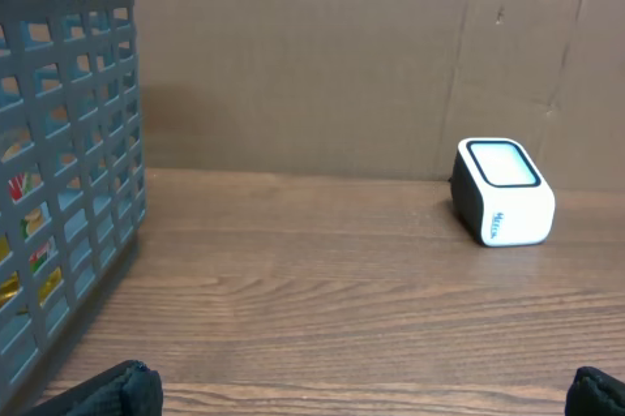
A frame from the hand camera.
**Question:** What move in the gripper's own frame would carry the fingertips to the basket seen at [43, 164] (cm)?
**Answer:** 17.0 cm to the left, 0.7 cm up, 14.9 cm forward

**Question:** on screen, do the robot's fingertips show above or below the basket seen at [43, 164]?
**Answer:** below

